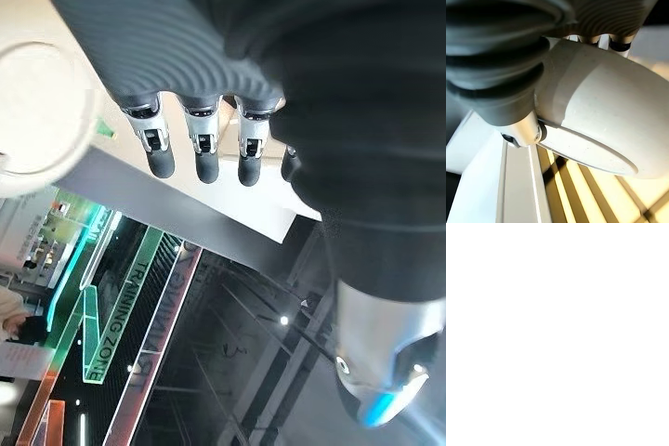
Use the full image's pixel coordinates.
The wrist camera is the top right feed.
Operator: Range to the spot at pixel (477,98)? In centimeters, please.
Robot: 5.5cm
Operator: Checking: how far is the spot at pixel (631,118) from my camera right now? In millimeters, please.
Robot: 85mm
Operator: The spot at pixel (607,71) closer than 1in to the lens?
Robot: Nope
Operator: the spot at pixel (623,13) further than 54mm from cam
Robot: Yep
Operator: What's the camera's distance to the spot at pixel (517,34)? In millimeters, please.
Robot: 48mm
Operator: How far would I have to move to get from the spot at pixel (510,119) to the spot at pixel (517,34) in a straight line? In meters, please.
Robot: 0.037m
